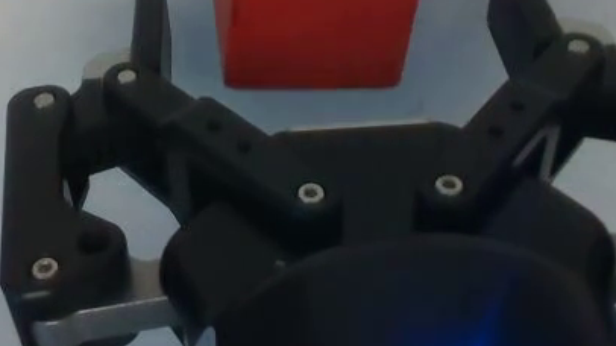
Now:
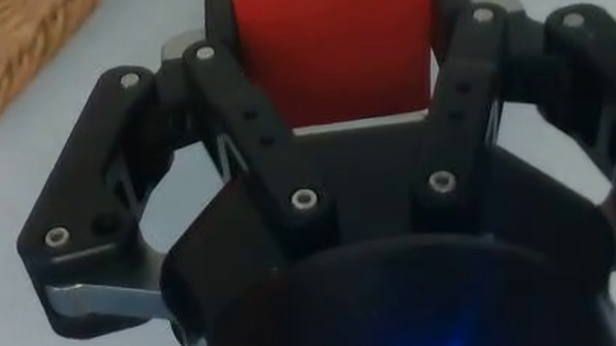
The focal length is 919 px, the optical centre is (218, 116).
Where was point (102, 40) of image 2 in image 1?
out of view
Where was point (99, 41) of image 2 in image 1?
out of view
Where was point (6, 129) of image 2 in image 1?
out of view
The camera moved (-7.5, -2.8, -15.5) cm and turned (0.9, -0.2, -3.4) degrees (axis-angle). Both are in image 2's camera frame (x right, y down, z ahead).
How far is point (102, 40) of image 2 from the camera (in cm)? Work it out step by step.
Match in image 1: out of view, so can't triangulate
Depth by eye ≈ 41.3 cm
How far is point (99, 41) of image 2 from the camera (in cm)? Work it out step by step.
Match in image 1: out of view, so can't triangulate
Depth by eye ≈ 41.3 cm
